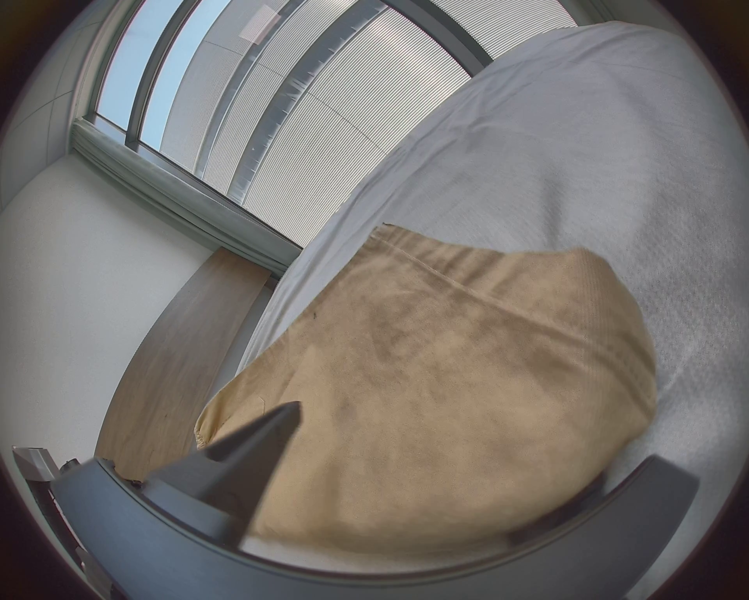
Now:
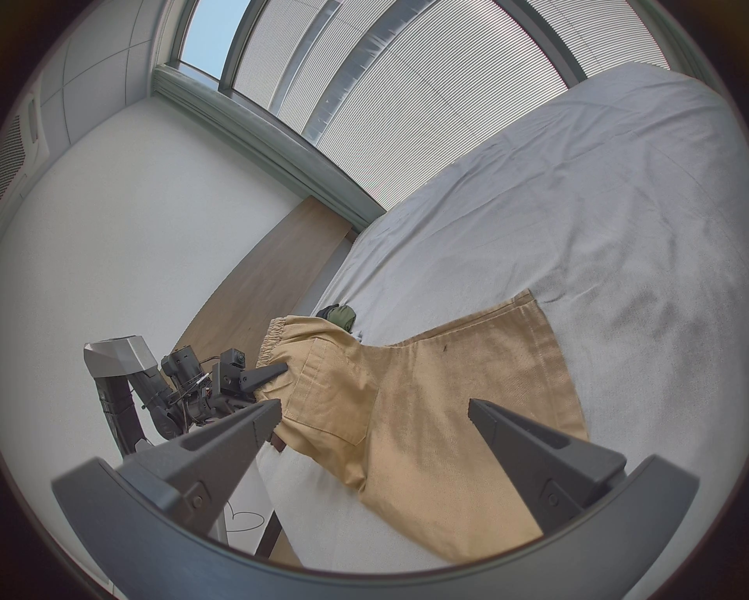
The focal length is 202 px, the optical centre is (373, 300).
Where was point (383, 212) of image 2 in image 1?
[300, 251]
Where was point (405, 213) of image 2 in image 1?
[312, 249]
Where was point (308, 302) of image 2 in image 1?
[229, 372]
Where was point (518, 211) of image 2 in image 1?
[423, 199]
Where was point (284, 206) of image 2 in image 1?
[192, 264]
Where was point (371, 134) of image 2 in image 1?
[273, 169]
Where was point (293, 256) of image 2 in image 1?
[205, 320]
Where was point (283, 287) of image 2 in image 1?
[196, 360]
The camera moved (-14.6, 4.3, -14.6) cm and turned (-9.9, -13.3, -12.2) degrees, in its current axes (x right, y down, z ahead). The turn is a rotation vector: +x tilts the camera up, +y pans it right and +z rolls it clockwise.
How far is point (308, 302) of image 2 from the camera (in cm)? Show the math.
In image 1: (229, 372)
Lens distortion: too large to triangulate
Depth by eye ≈ 111.0 cm
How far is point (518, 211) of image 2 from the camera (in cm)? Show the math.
In image 1: (423, 199)
Lens distortion: too large to triangulate
Depth by eye ≈ 30.3 cm
